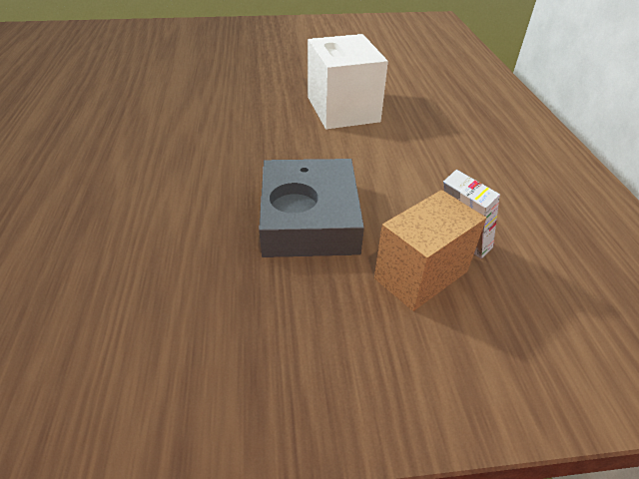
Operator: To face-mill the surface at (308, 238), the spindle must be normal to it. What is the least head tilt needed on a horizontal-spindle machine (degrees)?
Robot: 0
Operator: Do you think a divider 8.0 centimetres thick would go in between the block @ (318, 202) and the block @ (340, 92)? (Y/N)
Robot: Y
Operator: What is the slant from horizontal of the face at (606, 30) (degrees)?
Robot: 90
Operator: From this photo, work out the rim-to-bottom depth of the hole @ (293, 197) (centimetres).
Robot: 1.3
